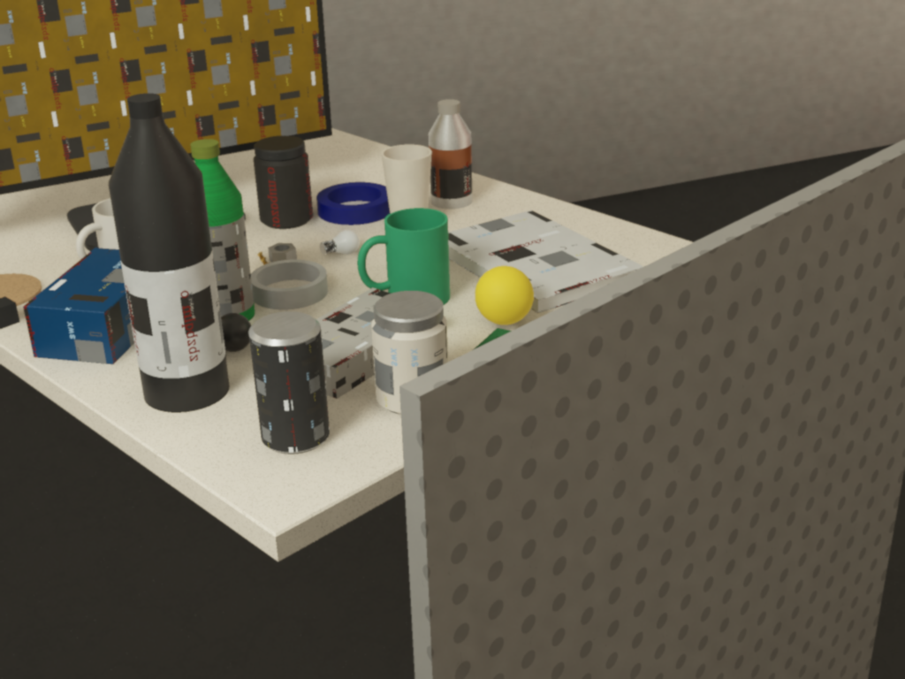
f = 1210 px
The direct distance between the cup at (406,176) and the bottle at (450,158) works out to 0.4 ft.
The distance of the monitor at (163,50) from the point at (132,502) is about 4.5 ft.
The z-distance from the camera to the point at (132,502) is 8.9 ft.
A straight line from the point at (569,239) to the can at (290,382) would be 1.8 ft long.
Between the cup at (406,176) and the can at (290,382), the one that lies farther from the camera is the cup.
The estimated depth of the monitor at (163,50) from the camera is 5.2 ft.
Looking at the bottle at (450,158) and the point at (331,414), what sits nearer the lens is the point at (331,414).
